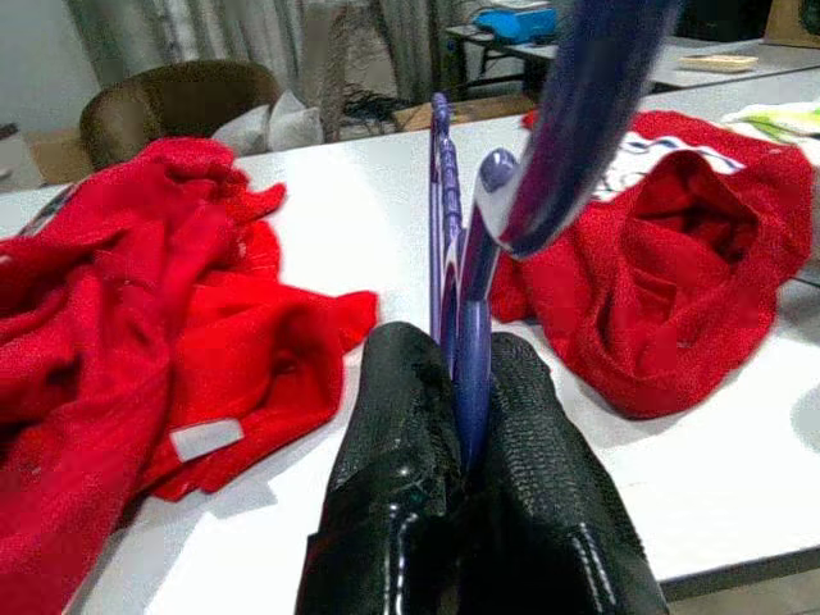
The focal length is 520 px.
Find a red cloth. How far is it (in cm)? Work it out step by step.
Pixel: (654, 294)
Edge pixels: (608, 202), (769, 327)
Apparent size = √((769 - 608)² + (327 - 202)²) = 204 px
True size ≈ 12.4 cm
Depth = focal length × true size / apparent size = 520 × 12.4 / 204 = 31.6 cm
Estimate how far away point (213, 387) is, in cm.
24.6
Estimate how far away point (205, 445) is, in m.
0.231
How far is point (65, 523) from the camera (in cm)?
18.6
